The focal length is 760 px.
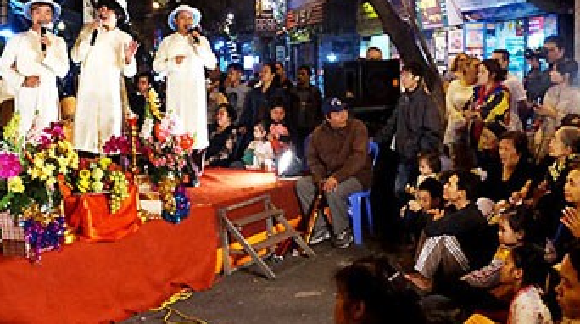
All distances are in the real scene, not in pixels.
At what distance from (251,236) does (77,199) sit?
8.68 feet

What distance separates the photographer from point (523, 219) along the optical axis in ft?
19.6

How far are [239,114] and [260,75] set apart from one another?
750mm

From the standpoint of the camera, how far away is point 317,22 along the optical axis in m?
26.0

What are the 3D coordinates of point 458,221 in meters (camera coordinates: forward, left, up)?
(6.44, -1.38, -0.48)

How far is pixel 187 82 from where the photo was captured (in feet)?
30.4

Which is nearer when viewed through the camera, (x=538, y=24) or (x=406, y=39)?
(x=406, y=39)

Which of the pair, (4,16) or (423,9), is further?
(423,9)

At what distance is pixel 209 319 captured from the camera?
6.45 meters

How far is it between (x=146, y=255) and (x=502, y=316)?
299 centimetres

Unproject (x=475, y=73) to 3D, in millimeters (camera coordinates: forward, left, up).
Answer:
(9784, -2342, 1124)

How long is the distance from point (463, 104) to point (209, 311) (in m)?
4.67

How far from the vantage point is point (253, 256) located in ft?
25.2

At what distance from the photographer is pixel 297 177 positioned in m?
9.66

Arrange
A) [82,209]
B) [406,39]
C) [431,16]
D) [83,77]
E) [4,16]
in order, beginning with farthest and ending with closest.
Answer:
[431,16] > [4,16] > [406,39] > [83,77] > [82,209]

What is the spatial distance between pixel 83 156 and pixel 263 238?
7.09ft

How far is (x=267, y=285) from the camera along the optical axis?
747 cm

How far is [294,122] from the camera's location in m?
11.1

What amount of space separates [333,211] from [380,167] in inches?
42.8

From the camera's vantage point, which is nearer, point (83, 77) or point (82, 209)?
point (82, 209)

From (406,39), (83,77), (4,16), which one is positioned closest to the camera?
(83,77)

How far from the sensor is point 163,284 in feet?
22.7

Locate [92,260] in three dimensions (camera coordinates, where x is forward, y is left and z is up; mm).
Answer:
(6135, 1597, -793)
